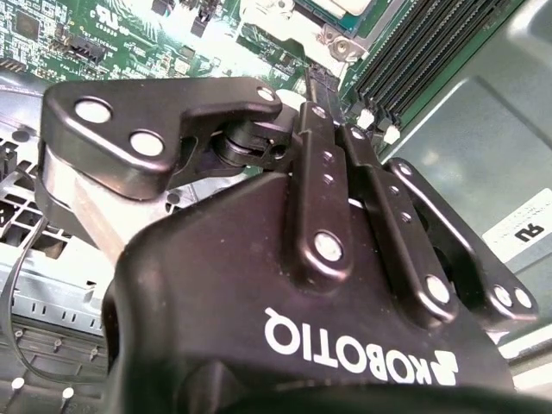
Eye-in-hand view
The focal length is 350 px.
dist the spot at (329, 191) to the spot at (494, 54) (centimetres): 16.4
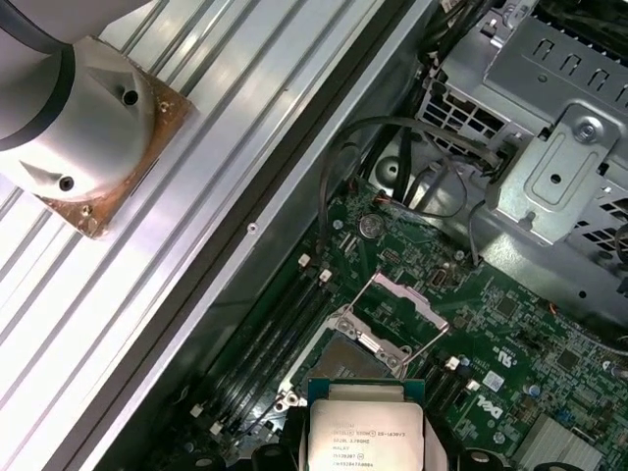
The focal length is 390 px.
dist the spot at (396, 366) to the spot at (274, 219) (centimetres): 18.2
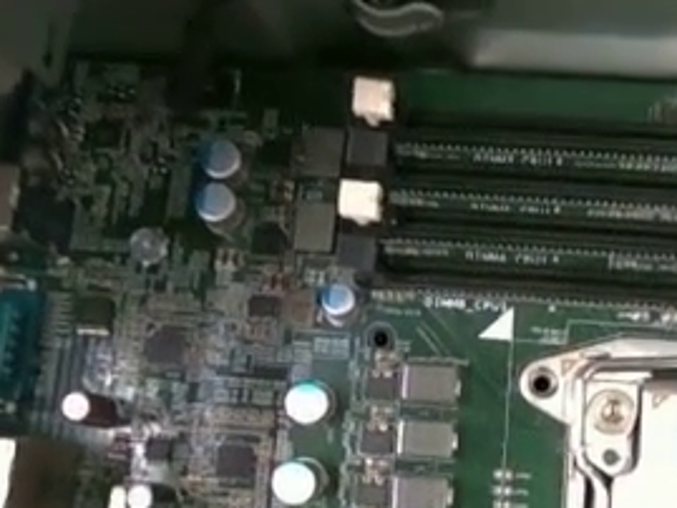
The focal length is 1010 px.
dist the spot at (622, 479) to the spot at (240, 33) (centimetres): 11.4
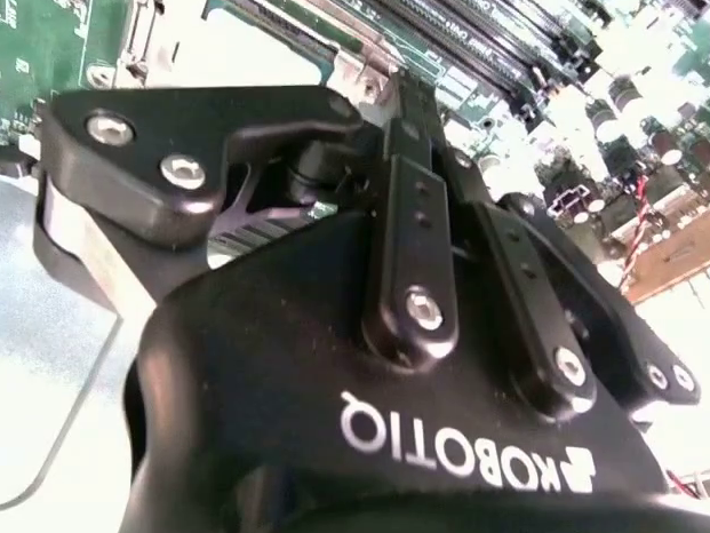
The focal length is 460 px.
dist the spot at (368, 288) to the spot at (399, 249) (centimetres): 0.9
